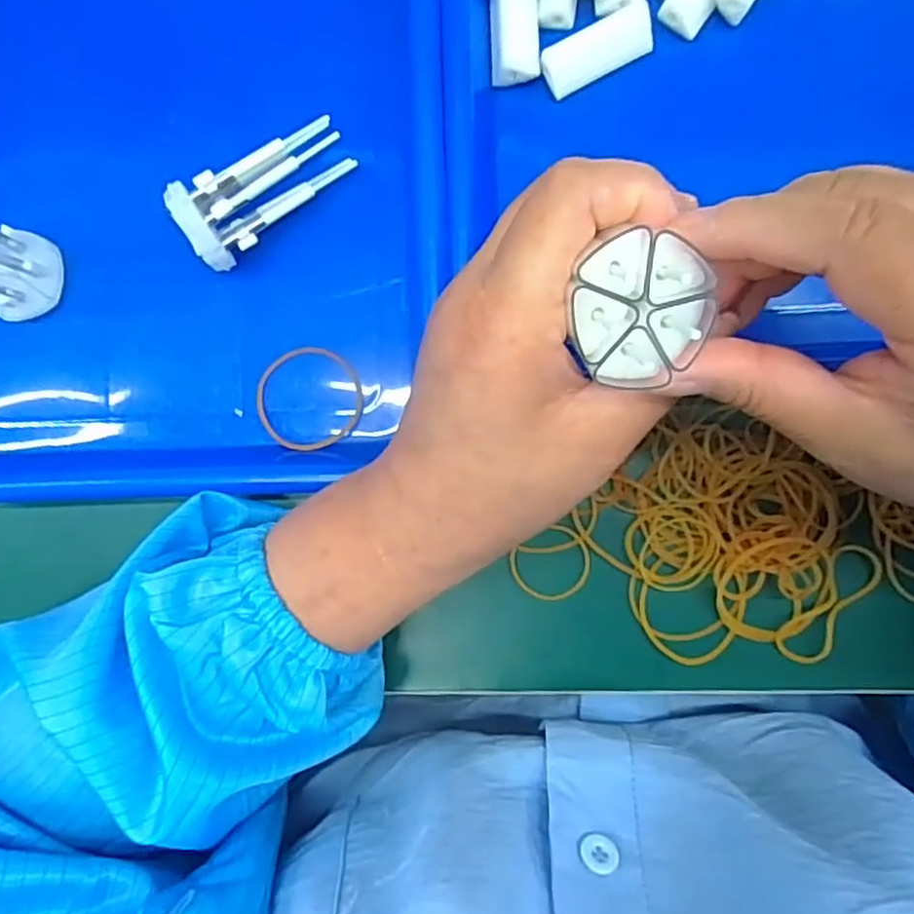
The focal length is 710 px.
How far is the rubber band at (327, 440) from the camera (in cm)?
30.5
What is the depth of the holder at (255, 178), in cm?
29.5
